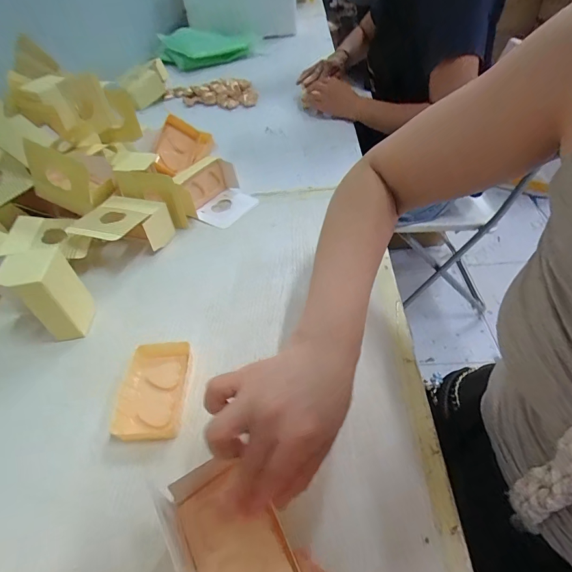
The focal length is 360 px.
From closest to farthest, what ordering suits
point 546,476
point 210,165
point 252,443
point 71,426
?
point 252,443, point 546,476, point 71,426, point 210,165

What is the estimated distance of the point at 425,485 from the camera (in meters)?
0.297

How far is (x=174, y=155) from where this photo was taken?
64.3 cm

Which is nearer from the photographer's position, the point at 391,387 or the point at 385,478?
the point at 385,478

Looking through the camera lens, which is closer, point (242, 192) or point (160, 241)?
point (160, 241)

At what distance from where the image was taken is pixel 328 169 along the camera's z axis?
0.712m

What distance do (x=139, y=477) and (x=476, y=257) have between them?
1.475 metres

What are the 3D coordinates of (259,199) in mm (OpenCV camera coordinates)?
(-46, -150, 634)

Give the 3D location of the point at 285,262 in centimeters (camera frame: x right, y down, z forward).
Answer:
(-0.1, -3.3, 50.5)

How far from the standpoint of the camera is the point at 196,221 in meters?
0.603

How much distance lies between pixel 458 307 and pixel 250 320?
1092 mm

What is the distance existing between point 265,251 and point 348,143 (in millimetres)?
368

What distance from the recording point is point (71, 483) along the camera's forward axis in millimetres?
327

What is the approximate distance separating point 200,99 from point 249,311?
821 millimetres

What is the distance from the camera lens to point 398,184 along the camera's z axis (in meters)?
0.344

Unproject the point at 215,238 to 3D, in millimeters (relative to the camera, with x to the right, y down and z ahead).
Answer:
(-108, -74, 563)

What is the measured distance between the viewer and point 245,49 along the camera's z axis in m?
1.391

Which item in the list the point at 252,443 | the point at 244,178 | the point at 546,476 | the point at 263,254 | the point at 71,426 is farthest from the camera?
the point at 244,178

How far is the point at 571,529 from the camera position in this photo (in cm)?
25.9

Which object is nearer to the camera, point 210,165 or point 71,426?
point 71,426

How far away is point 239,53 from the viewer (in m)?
1.371

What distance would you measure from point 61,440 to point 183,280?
0.229 meters

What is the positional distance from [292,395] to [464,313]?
1.216 meters
